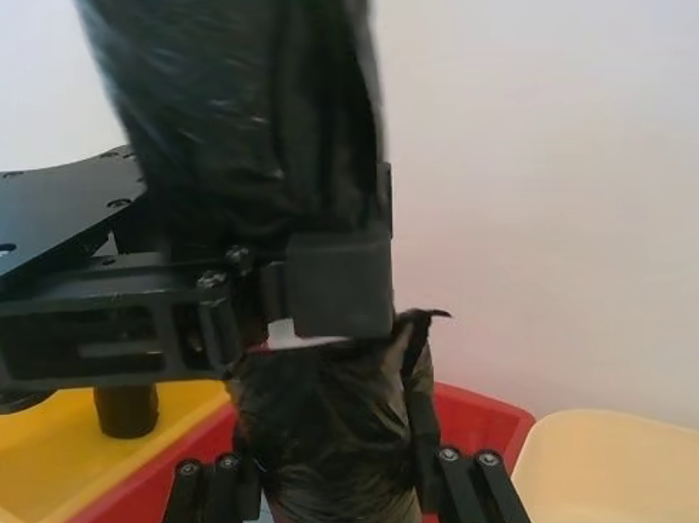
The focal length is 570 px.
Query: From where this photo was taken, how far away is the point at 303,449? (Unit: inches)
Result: 5.4 in
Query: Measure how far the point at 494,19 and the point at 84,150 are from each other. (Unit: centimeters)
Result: 44.2 cm
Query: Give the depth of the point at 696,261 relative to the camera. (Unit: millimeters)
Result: 374 mm
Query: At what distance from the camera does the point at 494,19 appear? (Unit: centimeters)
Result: 38.9 cm
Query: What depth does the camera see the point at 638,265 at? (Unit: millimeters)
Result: 390 mm
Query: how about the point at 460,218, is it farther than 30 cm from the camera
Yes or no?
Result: yes
